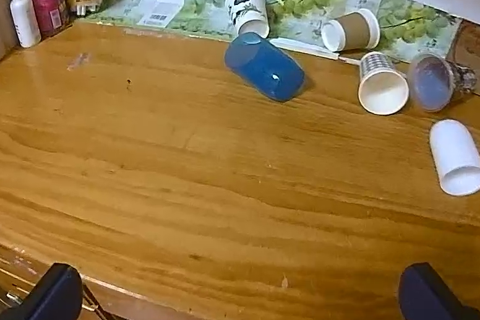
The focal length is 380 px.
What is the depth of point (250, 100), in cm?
52.3
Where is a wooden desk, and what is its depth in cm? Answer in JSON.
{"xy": [174, 177], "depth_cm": 42.7}
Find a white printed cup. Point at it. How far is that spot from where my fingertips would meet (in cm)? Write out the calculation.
Where the fingertips would meet: at (235, 256), depth ≈ 13.1 cm
White printed cup: at (245, 4), depth ≈ 59.6 cm
Ahead = object depth - fingertip depth = 59.6 - 13.1 = 46.5 cm
Right of the fingertips ≈ 1.6 cm
Down from the fingertips ≈ -29.0 cm
Total distance = sqrt(ahead^2 + right^2 + down^2) = sqrt(46.5^2 + 1.6^2 + (-29.0)^2) = 54.8 cm
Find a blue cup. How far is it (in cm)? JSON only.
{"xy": [264, 66], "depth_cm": 50.1}
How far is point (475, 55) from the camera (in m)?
0.607
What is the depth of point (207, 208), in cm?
40.2
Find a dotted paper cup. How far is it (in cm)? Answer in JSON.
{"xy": [383, 83], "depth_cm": 49.8}
